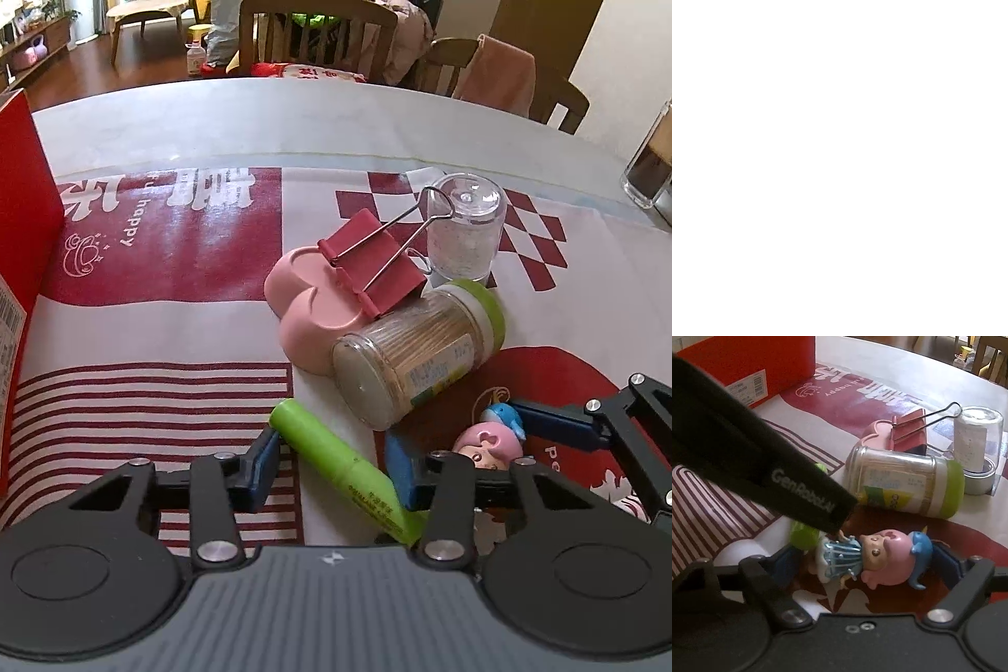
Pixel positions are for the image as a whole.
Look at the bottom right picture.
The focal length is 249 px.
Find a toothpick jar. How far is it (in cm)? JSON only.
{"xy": [906, 483], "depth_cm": 16.3}
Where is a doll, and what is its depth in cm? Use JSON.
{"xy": [873, 559], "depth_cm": 12.3}
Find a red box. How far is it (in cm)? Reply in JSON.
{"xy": [750, 353], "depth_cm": 23.0}
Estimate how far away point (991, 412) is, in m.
0.174
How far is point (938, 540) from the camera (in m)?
0.171
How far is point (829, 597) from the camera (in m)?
0.140
